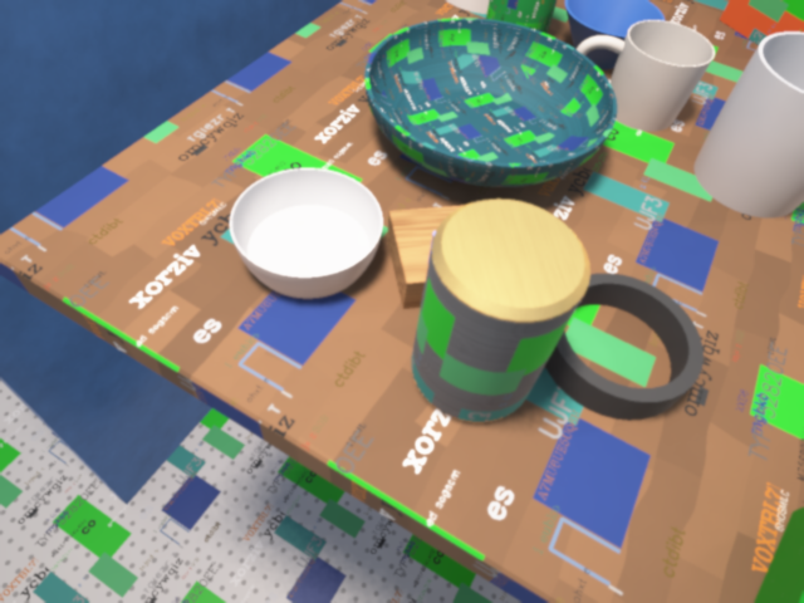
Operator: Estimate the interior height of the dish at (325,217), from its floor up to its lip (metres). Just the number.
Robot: 0.028
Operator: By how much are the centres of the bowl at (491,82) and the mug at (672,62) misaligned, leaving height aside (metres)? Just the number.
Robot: 0.166
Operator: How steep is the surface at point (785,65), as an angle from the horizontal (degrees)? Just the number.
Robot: 89
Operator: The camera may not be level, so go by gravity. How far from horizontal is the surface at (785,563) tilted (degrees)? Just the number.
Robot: 90
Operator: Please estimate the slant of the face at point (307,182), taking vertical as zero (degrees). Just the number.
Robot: 10
